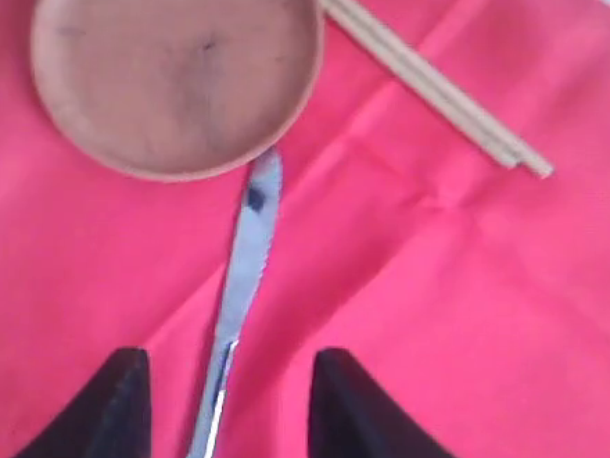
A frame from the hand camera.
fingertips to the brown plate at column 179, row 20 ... Left 2.3 centimeters / up 4.1 centimeters / forward 26.3 centimeters
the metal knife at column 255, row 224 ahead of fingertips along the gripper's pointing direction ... 20.5 centimeters
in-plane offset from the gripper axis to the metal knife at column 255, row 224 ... Right 1.5 centimeters / down 4.9 centimeters
